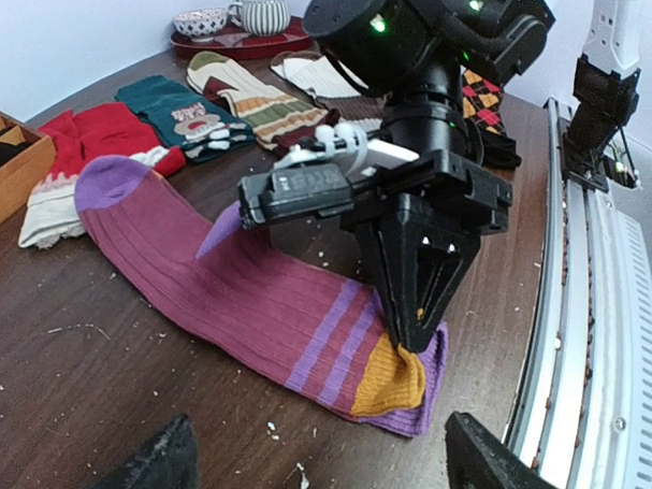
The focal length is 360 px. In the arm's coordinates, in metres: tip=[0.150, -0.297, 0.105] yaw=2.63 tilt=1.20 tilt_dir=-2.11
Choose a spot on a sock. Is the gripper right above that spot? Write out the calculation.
Sock: pixel (304, 325)
Spot straight below the gripper: (312, 478)
Error right in the picture ~ -0.007 m
Error up in the picture ~ 0.089 m
Picture right, in the arm's axes = (cos(yaw), sin(yaw)) = (cos(2.63), sin(2.63)) = (-0.872, 0.490)
Picture up, in the arm's axes = (-sin(yaw), cos(yaw)) = (-0.490, -0.872)
Move = error right * picture right + error up * picture up = -0.007 * (-0.872, 0.490) + 0.089 * (-0.490, -0.872) = (-0.038, -0.081) m
Goal = tip + move = (0.150, -0.297) + (-0.038, -0.081) = (0.112, -0.378) m
Length of the move = sqrt((-0.038)**2 + (-0.081)**2) = 0.089 m
Lined up (within 0.02 m)? 0.089 >= 0.02, so no
